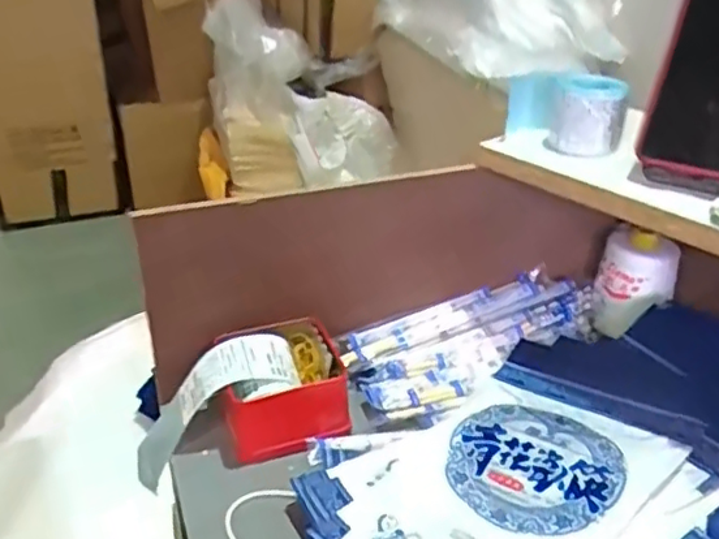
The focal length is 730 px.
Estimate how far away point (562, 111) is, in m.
0.60
